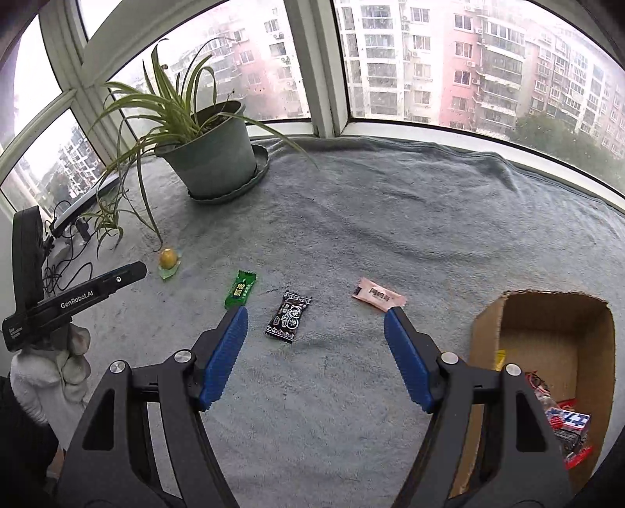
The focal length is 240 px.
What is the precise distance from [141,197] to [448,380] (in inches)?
23.47

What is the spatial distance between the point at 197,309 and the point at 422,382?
9.90 inches

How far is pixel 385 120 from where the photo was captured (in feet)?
1.216

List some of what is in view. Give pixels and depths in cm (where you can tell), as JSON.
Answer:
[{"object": "yellow jelly cup", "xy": [168, 259], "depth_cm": 28.7}, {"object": "green packet", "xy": [240, 288], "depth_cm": 25.1}, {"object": "pink packet", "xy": [376, 295], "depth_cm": 22.1}, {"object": "cardboard box", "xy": [539, 324]}, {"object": "black packet", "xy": [288, 315], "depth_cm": 22.0}, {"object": "large potted plant", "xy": [213, 156], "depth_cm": 28.9}]

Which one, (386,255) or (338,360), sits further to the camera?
(386,255)

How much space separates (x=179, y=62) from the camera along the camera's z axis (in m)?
0.347

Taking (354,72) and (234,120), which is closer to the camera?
(234,120)

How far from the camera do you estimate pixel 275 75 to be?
1.163 ft

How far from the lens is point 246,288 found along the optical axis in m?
0.250

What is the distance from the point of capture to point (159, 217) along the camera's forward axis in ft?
1.221

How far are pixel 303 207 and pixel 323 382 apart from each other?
0.210m

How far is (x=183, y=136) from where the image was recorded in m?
0.283

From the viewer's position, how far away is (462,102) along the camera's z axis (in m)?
0.289

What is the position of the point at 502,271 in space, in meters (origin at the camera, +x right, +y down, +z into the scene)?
(0.209, 0.027, 0.205)

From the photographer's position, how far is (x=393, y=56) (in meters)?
0.272

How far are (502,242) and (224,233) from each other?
14.06 inches

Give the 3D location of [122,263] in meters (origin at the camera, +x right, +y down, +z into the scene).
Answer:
(-0.334, 0.029, 0.323)

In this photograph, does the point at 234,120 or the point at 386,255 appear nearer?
the point at 386,255
